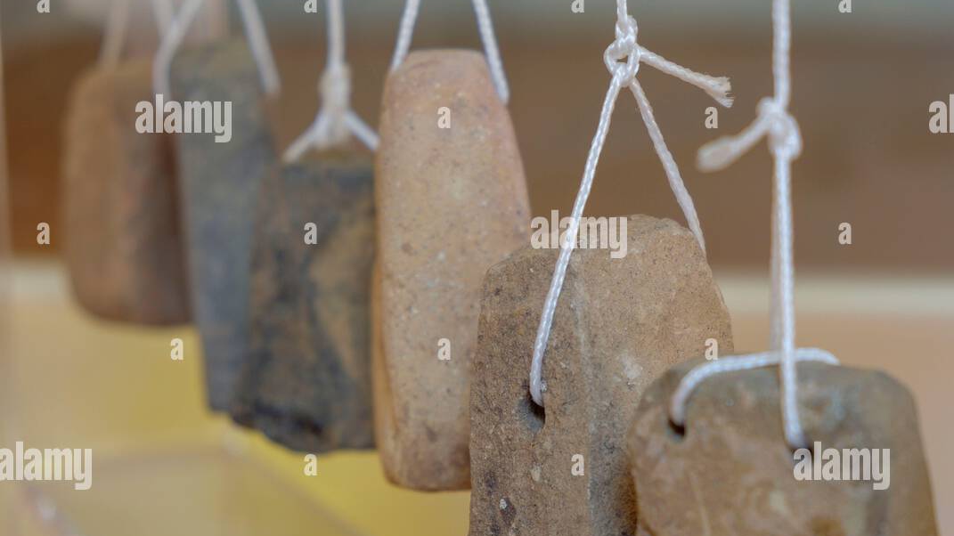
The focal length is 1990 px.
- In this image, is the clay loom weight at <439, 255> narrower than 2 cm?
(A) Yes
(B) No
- (B)
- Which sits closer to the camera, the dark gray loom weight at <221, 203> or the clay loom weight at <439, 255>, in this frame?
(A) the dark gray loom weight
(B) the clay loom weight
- (B)
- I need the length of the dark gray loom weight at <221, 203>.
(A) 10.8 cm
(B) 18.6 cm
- (A)
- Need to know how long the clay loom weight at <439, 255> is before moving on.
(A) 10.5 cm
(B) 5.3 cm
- (A)
